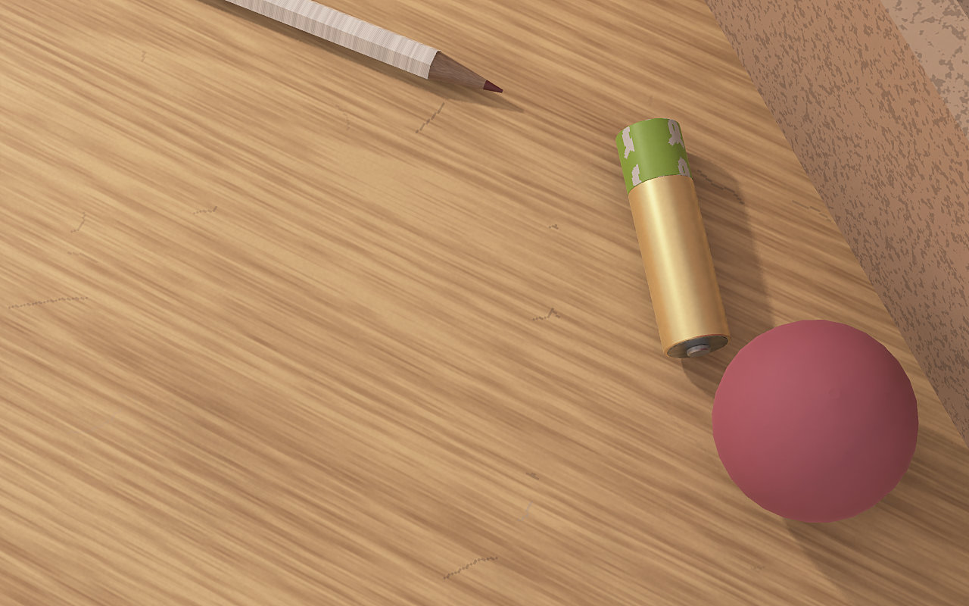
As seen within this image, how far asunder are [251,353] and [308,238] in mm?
28

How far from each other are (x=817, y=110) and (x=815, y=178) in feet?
0.071

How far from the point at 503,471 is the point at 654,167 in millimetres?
71

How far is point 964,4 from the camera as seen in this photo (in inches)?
14.56

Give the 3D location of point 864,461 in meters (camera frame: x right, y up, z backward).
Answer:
(0.071, -0.029, -0.303)

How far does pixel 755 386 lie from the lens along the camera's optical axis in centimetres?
30.9

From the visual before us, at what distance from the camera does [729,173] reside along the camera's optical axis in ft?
1.181

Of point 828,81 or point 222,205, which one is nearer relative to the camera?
point 828,81

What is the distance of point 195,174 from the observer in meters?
0.361

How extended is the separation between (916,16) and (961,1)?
90 millimetres

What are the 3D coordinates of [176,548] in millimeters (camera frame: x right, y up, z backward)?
(-63, -50, -334)

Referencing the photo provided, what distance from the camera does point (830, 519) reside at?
12.36 inches

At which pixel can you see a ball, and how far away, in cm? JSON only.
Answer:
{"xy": [811, 429], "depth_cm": 30.2}

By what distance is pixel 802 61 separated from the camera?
335 millimetres

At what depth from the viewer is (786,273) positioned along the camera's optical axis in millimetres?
352

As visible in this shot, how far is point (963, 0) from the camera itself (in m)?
0.370

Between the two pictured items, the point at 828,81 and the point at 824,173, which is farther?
the point at 824,173
